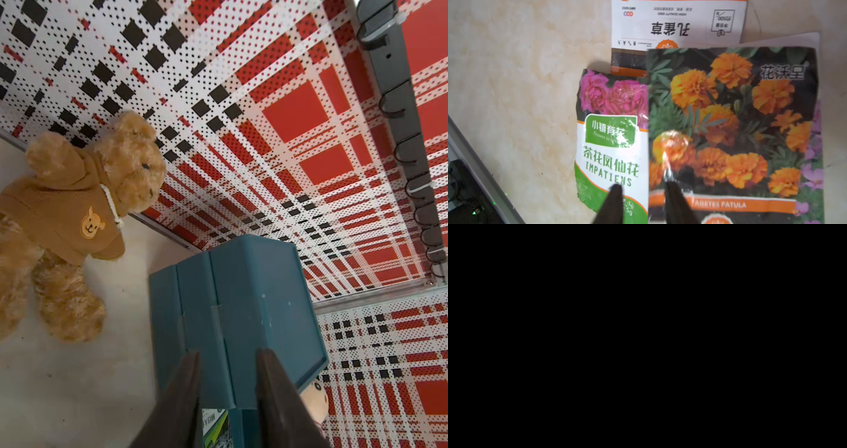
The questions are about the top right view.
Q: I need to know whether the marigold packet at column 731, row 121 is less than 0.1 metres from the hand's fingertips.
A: Yes
